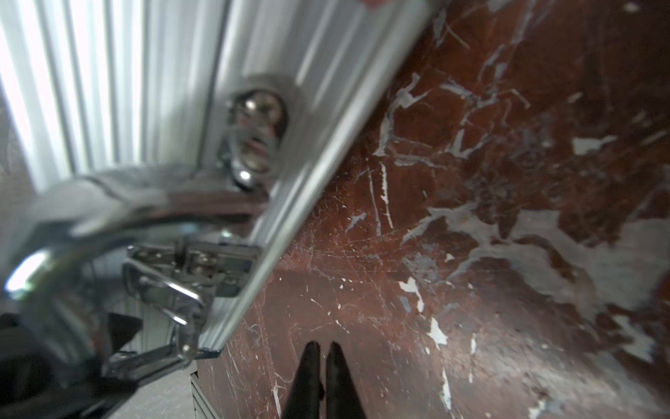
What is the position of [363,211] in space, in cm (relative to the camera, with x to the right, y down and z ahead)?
(1.7, 0.1, 16.0)

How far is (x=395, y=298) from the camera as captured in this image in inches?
5.87

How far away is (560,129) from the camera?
93mm

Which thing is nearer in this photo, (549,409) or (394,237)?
(549,409)

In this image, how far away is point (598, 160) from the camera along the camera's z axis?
0.087 metres

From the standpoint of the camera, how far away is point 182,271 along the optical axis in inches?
2.95

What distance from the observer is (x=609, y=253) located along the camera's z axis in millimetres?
87

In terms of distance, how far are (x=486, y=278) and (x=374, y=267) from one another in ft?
0.198

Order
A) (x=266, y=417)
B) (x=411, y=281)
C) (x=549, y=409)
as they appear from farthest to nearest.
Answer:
(x=266, y=417) → (x=411, y=281) → (x=549, y=409)

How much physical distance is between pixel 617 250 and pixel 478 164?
4.8cm

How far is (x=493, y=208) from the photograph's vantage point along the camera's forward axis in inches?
4.30

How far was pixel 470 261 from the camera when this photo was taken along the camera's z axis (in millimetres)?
118

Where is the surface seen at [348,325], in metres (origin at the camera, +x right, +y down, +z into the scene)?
(0.009, 0.075, 0.180)

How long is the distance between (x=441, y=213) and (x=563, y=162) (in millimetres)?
46

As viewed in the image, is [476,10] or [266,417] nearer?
[476,10]

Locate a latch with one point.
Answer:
(177, 282)

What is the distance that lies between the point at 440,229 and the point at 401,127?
0.052 m

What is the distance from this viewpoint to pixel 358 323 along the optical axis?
0.566 ft
